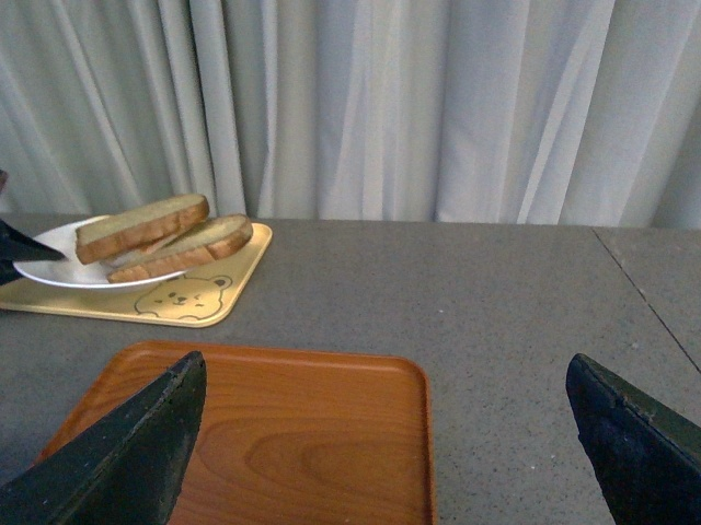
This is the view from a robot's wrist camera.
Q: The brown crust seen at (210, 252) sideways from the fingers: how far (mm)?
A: 158 millimetres to the left
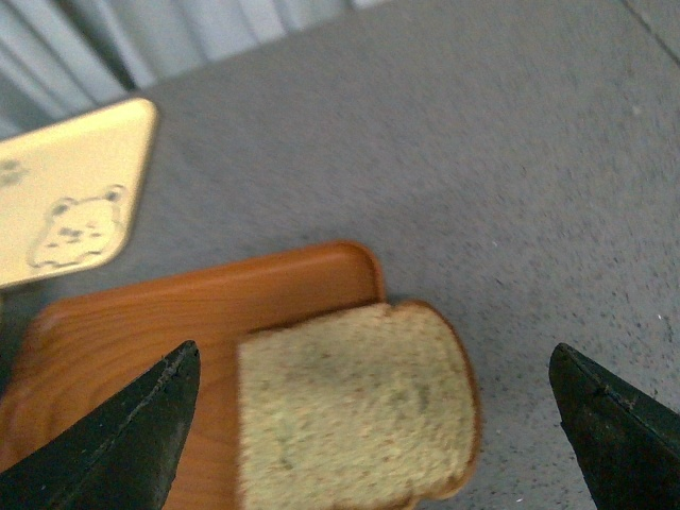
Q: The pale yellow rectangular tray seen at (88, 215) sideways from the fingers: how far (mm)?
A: 265 millimetres to the left
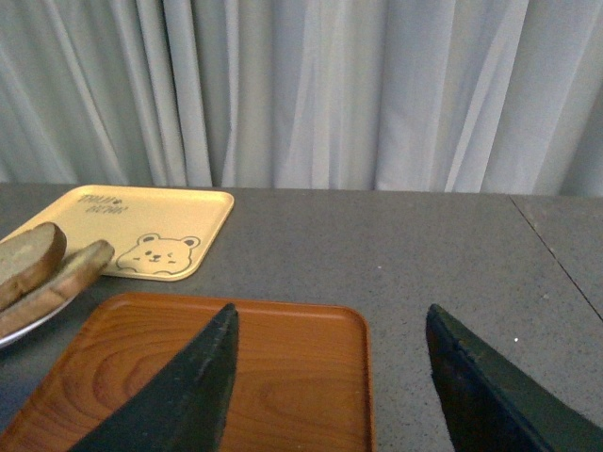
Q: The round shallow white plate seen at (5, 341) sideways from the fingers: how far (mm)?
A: 281 millimetres to the left
